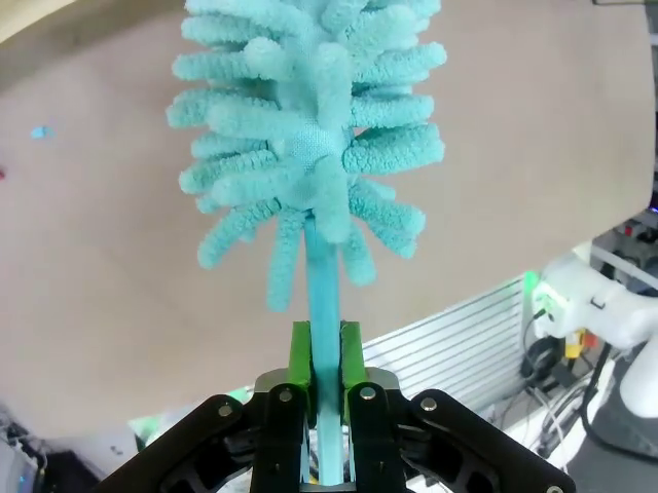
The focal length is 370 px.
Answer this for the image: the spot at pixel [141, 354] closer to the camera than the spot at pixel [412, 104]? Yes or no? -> No.
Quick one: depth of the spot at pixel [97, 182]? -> 30.4 cm.
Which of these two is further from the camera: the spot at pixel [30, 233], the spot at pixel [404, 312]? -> The spot at pixel [404, 312].
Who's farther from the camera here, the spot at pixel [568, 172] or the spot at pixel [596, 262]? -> The spot at pixel [596, 262].
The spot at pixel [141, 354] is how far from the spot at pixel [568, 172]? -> 62.6 cm.
